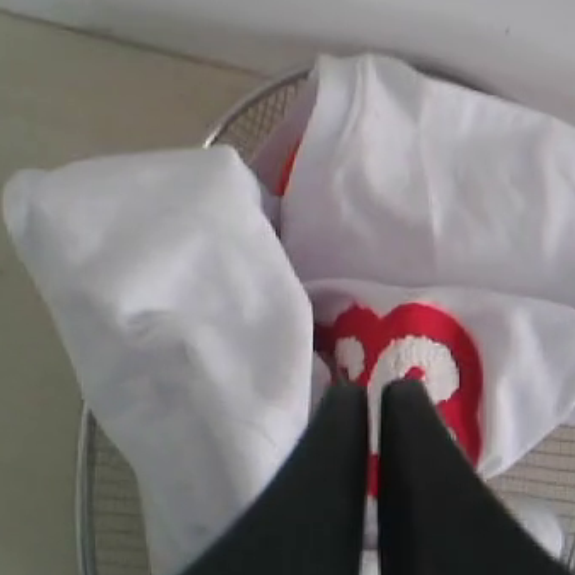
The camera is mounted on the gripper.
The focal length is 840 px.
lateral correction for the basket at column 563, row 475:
right
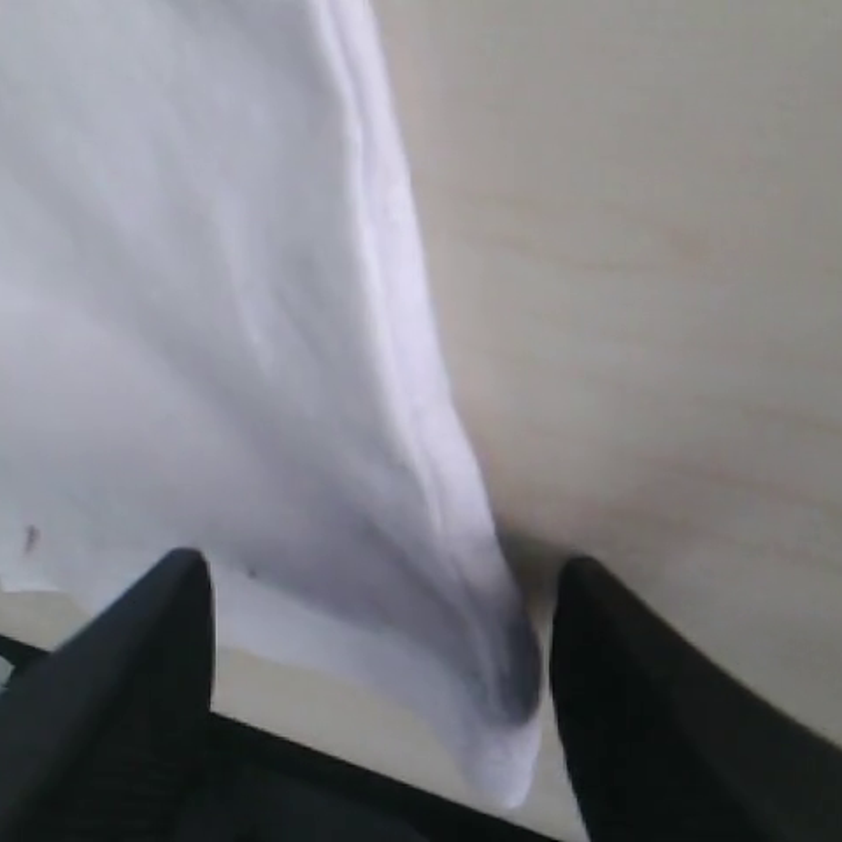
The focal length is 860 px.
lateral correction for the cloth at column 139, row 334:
left
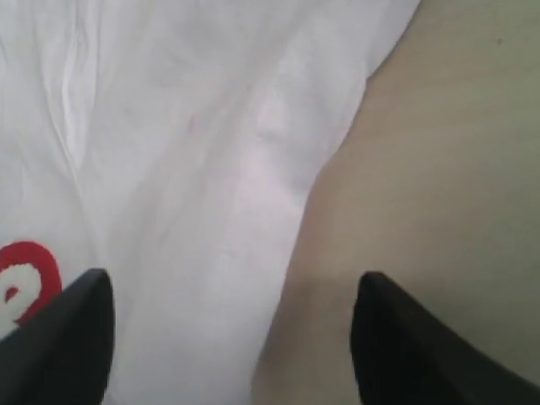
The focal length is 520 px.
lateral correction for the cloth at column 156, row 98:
left
